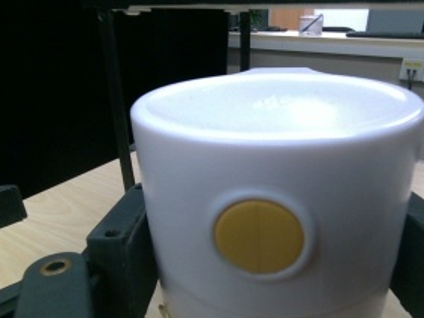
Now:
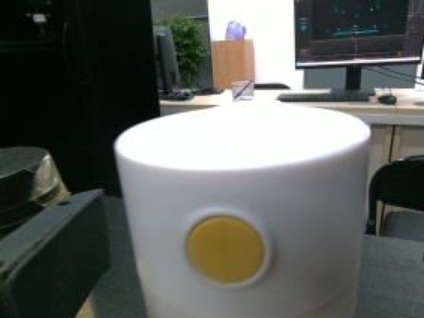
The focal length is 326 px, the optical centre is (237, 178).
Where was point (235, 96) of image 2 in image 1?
[303, 30]
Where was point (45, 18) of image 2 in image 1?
out of view
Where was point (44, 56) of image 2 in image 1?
out of view
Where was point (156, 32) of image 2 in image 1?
out of view
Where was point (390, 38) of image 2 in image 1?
out of view
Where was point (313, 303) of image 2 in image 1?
on the gripper
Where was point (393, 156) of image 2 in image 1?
out of view
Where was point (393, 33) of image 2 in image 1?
out of view
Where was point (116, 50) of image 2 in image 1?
out of view
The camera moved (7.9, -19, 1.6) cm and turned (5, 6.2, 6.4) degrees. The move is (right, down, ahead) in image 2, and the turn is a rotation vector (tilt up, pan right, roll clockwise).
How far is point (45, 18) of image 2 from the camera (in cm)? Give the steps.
Match in image 1: out of view, so can't triangulate
Depth by eye ≈ 130.1 cm
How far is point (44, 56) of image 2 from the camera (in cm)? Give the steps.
Match in image 1: out of view, so can't triangulate
Depth by eye ≈ 130.7 cm
